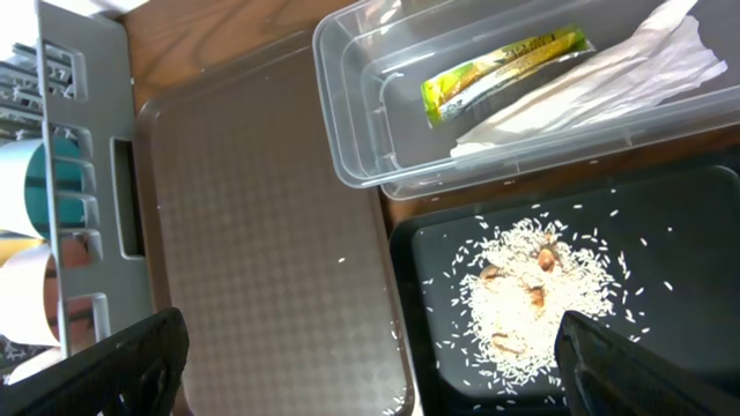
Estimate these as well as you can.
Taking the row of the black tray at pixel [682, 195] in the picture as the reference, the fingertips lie below it.
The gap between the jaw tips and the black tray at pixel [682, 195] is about 12 in.
